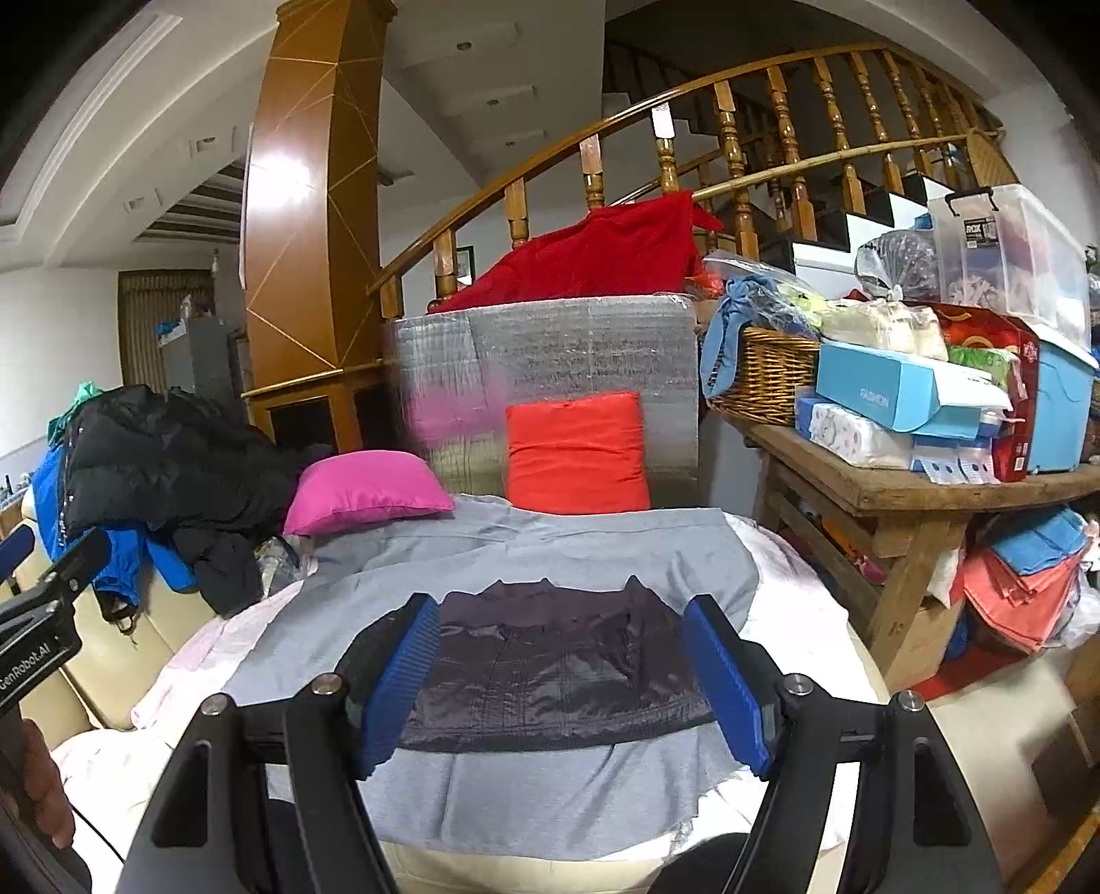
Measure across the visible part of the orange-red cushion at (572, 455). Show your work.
Physical size ~ 40.1 cm
Opposite edges: (508, 461), (643, 450)
Apparent size = sqrt((643 - 508)**2 + (461 - 450)**2) = 135 px
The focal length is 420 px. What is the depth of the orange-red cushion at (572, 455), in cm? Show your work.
Depth = focal length * physical size / apparent size = 420 * 40.1 / 135 = 124.8 cm
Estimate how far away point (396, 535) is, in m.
0.947
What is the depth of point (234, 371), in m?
3.669
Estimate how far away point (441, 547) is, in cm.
93.9
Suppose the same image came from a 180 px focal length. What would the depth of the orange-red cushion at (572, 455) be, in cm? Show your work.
Depth = focal length * physical size / apparent size = 180 * 40.1 / 135 = 53.5 cm
